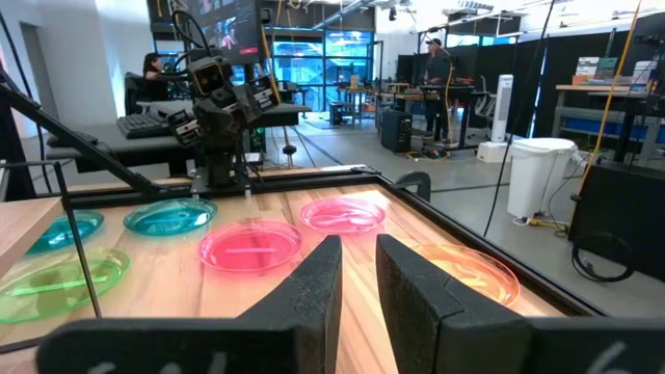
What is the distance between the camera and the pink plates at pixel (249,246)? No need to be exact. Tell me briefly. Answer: Estimated at 52 cm.
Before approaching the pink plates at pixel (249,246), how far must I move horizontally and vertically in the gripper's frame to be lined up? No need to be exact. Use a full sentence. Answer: Move the gripper 13 cm to the left and 21 cm down.
